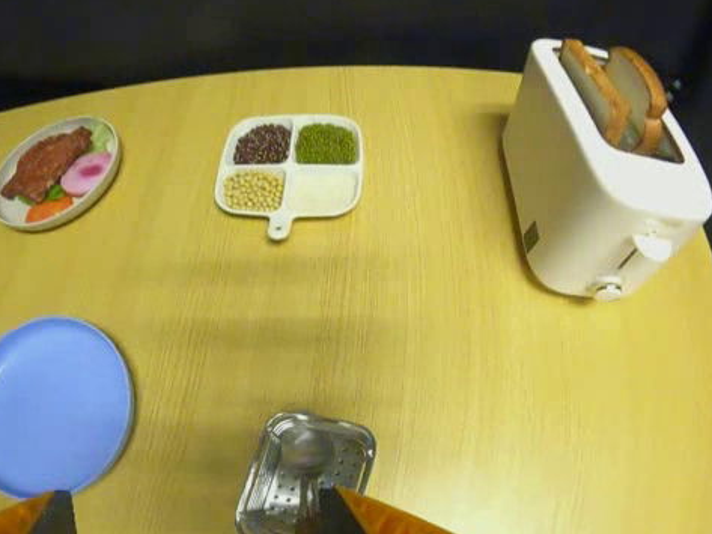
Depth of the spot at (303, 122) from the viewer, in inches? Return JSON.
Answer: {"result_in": 22.6}
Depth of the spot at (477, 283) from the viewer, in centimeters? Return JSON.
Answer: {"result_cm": 44.9}
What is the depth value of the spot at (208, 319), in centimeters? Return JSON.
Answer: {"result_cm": 44.9}
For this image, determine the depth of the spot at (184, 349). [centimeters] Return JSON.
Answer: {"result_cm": 43.4}
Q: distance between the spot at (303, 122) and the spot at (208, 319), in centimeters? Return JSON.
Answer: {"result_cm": 29.7}
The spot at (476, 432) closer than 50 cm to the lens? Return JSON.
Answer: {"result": true}
